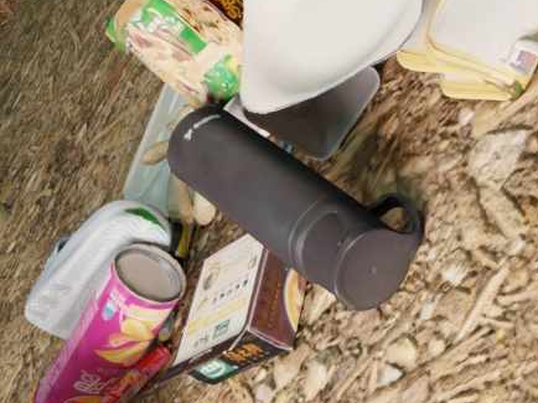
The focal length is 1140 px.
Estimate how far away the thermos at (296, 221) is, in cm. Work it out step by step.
Opposite edges: (169, 152), (409, 268)
Real span parallel to the image plane: about 19.5 cm
Span in the image = sqrt((409 - 169)^2 + (268 - 152)^2) = 267 px
Distance = focal length * real span / span in the image = 1140 * 19.5 / 267 = 83.3 cm
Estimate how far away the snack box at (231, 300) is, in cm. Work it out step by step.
Opposite edges: (259, 242), (204, 382)
Real span parallel to the image plane: about 11.8 cm
Span in the image = sqrt((259 - 204)^2 + (382 - 242)^2) = 150 px
Distance = focal length * real span / span in the image = 1140 * 11.8 / 150 = 89.7 cm
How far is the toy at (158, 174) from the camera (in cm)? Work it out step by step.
Opposite edges: (171, 89), (171, 220)
Real span parallel to the image plane: about 13.3 cm
Span in the image = 220 - 89 = 131 px
Distance = focal length * real span / span in the image = 1140 * 13.3 / 131 = 115.7 cm
